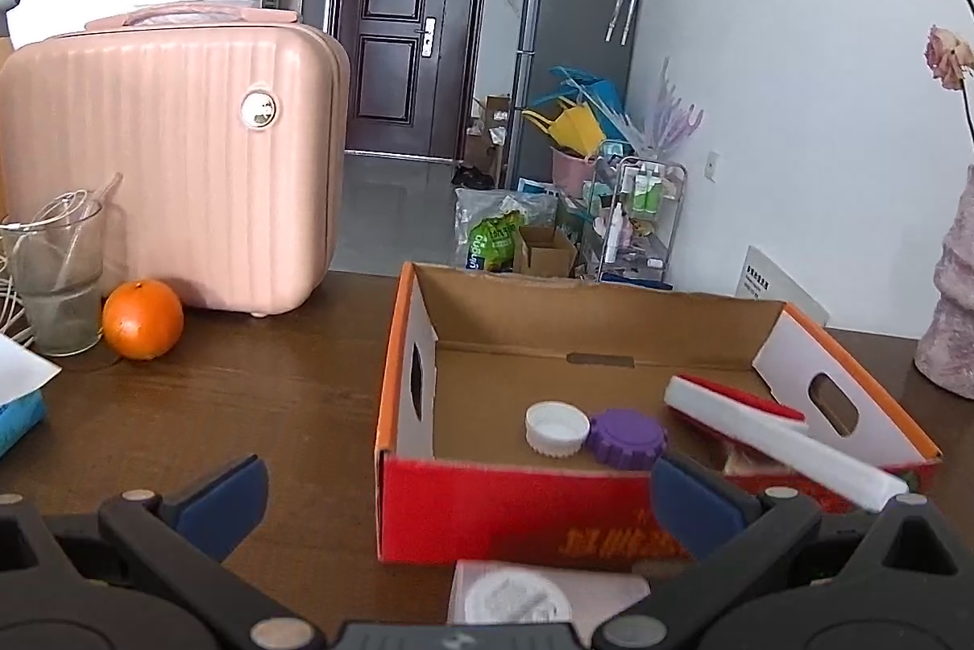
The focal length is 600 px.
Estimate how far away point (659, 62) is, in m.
2.330
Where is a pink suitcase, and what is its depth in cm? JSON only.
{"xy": [215, 106], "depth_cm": 39.5}
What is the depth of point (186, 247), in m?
0.444
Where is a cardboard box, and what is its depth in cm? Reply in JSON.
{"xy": [542, 251], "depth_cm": 224.3}
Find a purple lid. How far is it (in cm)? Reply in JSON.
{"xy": [627, 440], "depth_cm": 36.1}
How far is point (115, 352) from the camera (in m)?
0.411
